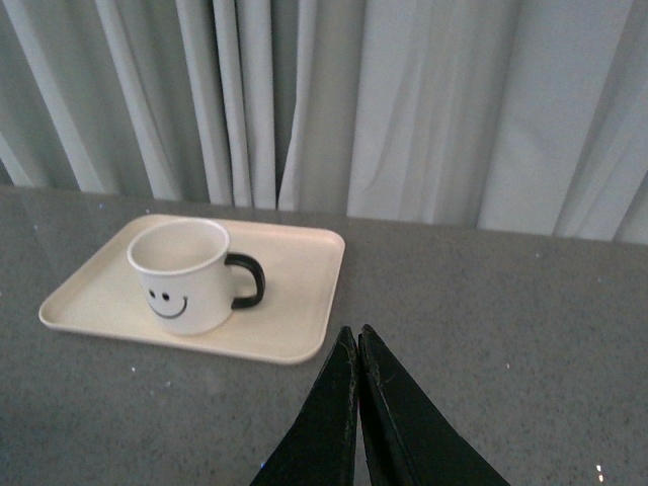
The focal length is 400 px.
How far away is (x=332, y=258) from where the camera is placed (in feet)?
1.709

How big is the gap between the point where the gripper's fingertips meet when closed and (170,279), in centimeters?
29.3

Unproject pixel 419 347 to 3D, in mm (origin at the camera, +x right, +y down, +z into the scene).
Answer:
(94, 99, 397)

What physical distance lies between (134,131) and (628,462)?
691mm

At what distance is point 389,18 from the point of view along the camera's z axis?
17.14 inches

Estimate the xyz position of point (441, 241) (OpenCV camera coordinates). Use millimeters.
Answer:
(163, -9, 560)

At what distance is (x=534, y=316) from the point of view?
0.435 m

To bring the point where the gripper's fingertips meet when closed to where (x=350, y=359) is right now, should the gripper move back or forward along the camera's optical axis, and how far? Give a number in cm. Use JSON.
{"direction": "back", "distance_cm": 1.7}

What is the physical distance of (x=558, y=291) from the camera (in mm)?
470

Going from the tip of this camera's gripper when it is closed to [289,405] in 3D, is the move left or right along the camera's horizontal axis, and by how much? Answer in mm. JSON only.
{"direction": "left", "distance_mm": 38}

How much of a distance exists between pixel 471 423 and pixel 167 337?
0.961ft

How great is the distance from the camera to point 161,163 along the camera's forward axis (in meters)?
0.612

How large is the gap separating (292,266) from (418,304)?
0.161m

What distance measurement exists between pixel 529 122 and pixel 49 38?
63.0 centimetres

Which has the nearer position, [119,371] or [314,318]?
[119,371]

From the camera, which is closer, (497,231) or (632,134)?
(632,134)

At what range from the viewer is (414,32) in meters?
0.435

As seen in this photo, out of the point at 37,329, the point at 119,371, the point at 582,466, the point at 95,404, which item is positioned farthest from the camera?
the point at 37,329

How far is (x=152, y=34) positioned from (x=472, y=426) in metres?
0.585

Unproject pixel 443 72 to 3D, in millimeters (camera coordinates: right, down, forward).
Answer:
(138, -203, 463)

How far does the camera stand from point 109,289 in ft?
1.539

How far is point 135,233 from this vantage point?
56.8 centimetres

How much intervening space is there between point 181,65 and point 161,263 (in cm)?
29.1

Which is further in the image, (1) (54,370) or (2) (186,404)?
(1) (54,370)

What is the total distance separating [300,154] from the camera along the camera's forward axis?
1.866 ft

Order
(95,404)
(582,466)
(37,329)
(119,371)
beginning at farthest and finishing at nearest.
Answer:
(37,329) → (119,371) → (95,404) → (582,466)

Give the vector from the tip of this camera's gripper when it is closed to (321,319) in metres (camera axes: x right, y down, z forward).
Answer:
(-0.011, 0.053, 0.326)
